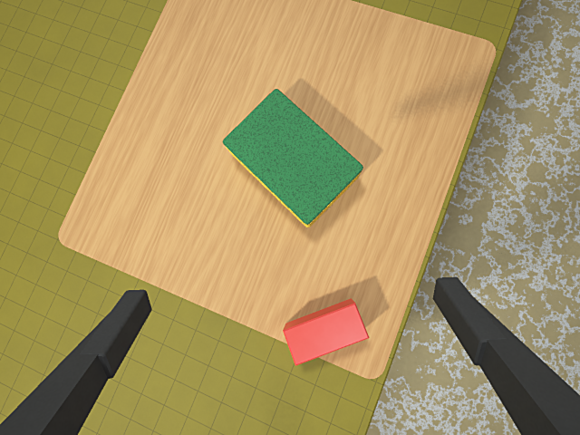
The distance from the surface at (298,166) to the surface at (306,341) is 149 mm.
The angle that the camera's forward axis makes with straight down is 9 degrees.
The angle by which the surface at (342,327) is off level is 0 degrees.
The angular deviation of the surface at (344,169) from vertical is 90 degrees.
